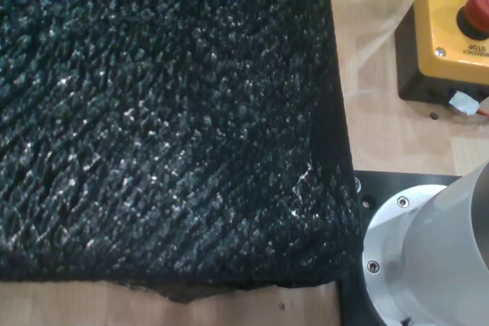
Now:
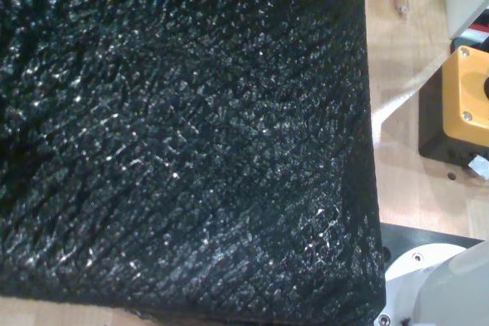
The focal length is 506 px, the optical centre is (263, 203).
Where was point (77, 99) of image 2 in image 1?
[36, 81]
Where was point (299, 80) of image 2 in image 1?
[260, 35]
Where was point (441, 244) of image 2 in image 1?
[426, 186]
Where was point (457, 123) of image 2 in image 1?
[432, 61]
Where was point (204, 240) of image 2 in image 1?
[176, 207]
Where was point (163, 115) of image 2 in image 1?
[122, 86]
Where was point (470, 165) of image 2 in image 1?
[451, 102]
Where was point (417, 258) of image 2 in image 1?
[403, 201]
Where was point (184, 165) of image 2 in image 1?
[148, 134]
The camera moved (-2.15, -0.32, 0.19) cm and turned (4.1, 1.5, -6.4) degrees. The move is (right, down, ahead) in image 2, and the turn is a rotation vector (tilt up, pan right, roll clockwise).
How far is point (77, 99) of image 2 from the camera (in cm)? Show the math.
Same point in image 1: (36, 81)
Lens distortion: small
Corrected for the turn = (36, 81) rotated by (-4.1, -1.5, 6.4) degrees = (37, 92)
Disparity in x = 37 - 77 = -40 px
Pixels from centre = 37 - 263 = -226 px
Depth = (focal length * move right - pixels from centre * move ahead) / disparity = (506 * (-2.15) - (-226) * 0.19) / (-40) = (-1087.9 - (-42.94)) / (-40) = -1044.96 / (-40) = 26.1 cm
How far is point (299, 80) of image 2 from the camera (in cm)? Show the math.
Same point in image 1: (260, 35)
Lens distortion: small
Corrected for the turn = (260, 35) rotated by (-4.1, -1.5, 6.4) degrees = (263, 74)
Disparity in x = 263 - 299 = -36 px
Pixels from centre = 263 - 263 = 0 px
Depth = (focal length * move right - pixels from centre * move ahead) / disparity = (506 * (-2.15) - 0 * 0.19) / (-36) = (-1087.9 - 0) / (-36) = -1087.9 / (-36) = 30.2 cm
